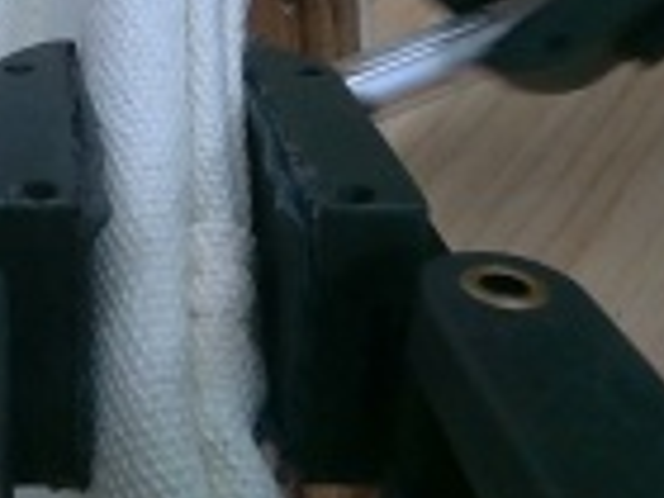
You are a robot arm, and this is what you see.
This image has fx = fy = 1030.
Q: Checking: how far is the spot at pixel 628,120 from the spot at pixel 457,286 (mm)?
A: roughly 166 millimetres
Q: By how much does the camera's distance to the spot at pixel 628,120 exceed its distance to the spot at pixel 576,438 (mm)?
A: roughly 169 millimetres
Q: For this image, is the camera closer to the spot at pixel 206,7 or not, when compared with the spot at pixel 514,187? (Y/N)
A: Y
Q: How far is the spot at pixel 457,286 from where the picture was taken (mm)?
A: roughly 81 millimetres
